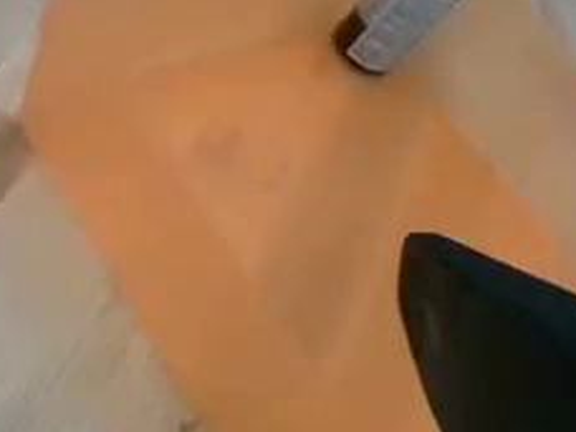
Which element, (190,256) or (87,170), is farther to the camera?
(87,170)

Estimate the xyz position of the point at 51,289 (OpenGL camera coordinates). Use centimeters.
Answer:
(-8.0, -2.6, -27.4)

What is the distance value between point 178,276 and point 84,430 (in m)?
0.06

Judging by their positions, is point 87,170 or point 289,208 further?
point 289,208

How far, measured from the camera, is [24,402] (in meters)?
0.25

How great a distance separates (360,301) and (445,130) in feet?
0.45

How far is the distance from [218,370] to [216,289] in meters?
0.03

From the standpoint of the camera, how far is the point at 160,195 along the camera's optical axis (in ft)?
0.79

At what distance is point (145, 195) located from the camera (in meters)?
0.25

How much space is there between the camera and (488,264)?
0.10 metres

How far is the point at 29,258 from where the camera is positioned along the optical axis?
0.898 ft

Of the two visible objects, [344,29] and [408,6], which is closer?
[408,6]

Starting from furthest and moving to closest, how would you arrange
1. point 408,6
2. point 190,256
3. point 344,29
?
point 344,29, point 408,6, point 190,256

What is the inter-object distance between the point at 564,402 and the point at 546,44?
0.36m

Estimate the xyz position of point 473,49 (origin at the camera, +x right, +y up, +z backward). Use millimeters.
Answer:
(91, 86, -442)

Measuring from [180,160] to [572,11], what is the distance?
389mm

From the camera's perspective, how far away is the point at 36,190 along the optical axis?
0.29 metres

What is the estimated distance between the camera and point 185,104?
35.7 centimetres

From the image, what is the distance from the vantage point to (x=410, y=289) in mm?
112

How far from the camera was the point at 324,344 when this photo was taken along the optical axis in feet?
1.08

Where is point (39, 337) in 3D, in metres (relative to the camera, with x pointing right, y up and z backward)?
(-0.081, -0.040, -0.263)

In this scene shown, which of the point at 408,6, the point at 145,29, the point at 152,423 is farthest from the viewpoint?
the point at 408,6

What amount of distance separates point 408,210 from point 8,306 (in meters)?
0.20
